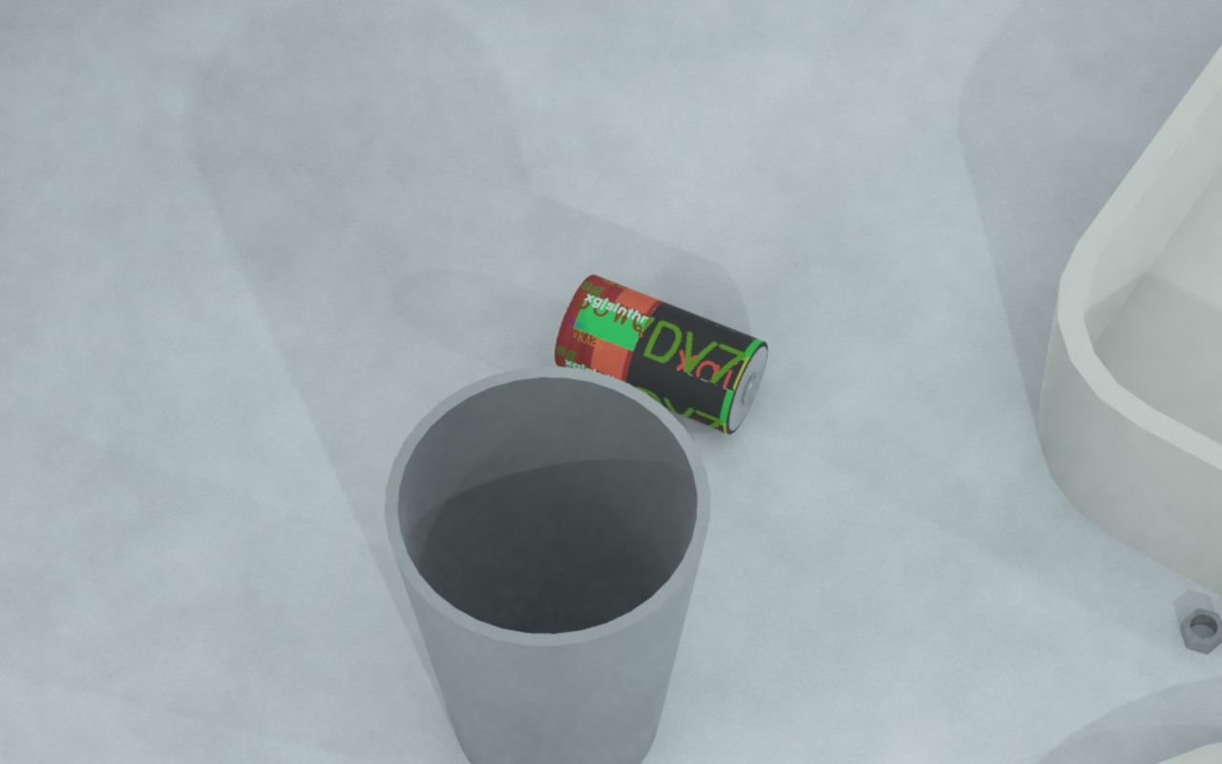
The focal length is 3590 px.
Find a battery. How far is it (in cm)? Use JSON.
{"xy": [663, 352], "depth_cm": 92.4}
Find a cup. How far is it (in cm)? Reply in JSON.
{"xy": [550, 553], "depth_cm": 88.2}
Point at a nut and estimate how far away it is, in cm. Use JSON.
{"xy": [1205, 620], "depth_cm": 90.5}
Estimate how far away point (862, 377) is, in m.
0.949
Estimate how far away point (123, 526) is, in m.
0.925
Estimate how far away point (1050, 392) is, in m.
0.915
